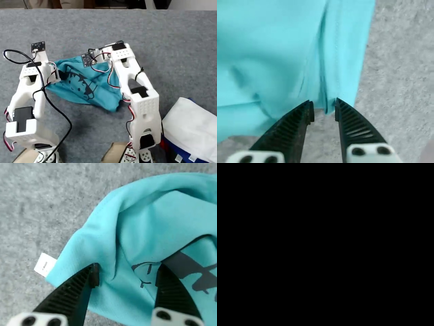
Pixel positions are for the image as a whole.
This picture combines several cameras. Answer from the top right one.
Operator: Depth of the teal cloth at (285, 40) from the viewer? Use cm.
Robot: I'd estimate 10.7 cm.
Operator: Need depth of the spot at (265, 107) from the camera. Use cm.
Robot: 11.9 cm.
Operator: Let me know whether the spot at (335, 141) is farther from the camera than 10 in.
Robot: No.
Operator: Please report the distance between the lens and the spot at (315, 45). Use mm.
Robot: That's 118 mm.
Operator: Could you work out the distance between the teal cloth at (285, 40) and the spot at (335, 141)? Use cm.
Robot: My estimate is 12.8 cm.
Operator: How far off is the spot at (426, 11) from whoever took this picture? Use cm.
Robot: Its depth is about 14.3 cm.
